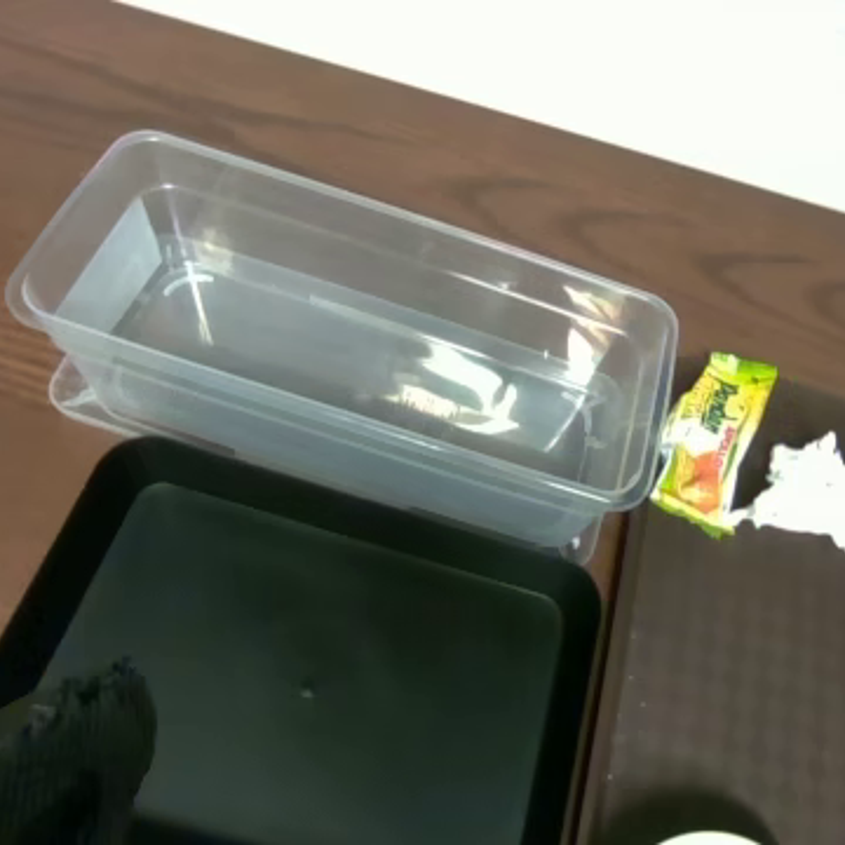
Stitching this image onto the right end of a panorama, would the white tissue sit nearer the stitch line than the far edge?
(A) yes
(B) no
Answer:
B
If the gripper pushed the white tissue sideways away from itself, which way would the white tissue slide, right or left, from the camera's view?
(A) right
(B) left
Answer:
A
